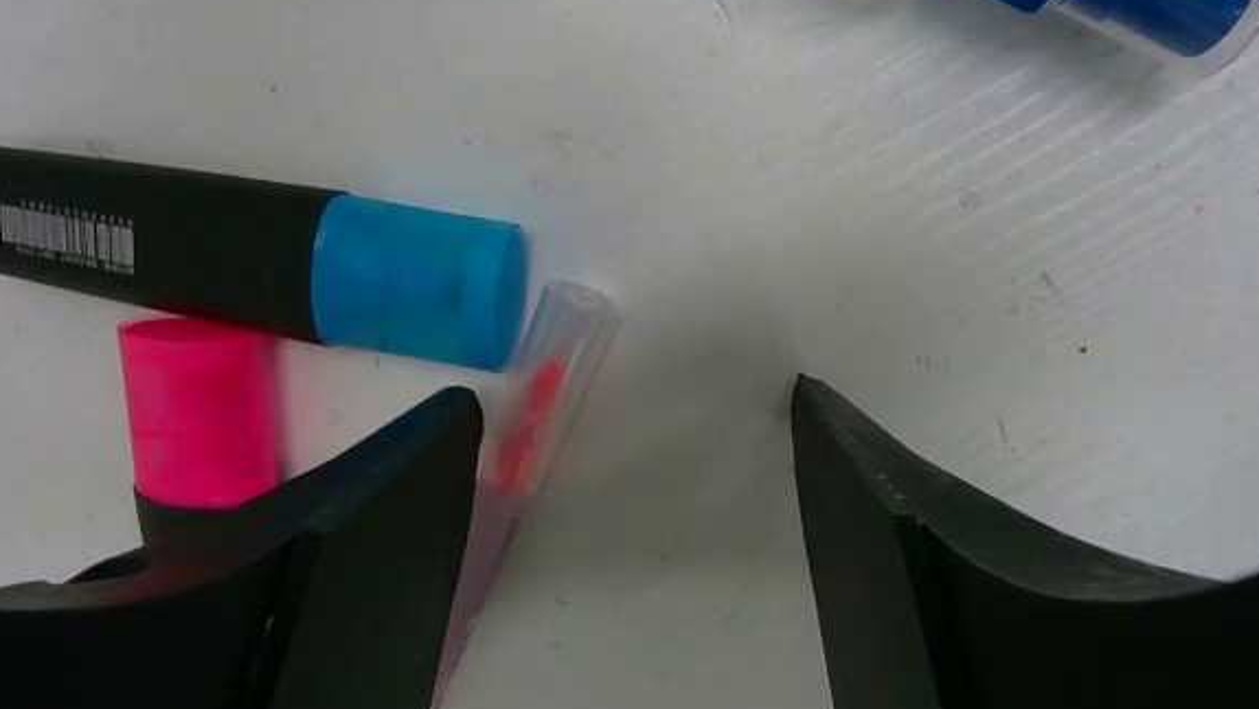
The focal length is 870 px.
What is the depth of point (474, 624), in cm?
17.1
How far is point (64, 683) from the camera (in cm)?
5.0
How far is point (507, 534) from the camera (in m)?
0.163
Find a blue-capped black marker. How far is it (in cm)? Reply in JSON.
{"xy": [316, 264], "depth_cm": 14.1}
